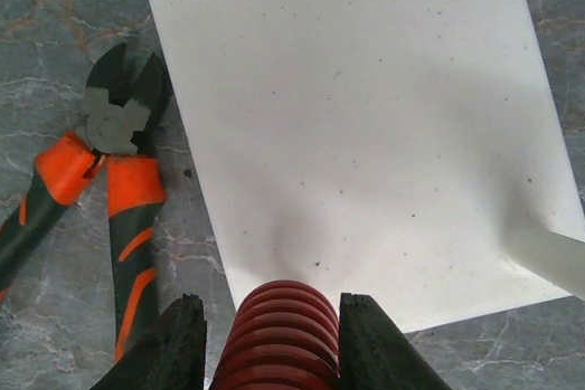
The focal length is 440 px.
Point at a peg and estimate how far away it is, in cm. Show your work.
Location: (573, 263)
Edges: (561, 288), (583, 243)
Span in the image = sqrt((583 - 561)**2 + (288 - 243)**2) = 50 px
Physical span ~ 1.3 cm
Distance from the camera = focal length * physical span / span in the image = 440 * 1.3 / 50 = 11.4 cm
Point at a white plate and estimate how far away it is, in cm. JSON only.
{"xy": [360, 114], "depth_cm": 14.9}
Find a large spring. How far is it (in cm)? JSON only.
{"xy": [276, 383], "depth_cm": 7.4}
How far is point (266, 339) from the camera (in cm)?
8.8
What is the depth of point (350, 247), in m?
0.151
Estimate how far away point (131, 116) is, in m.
0.157
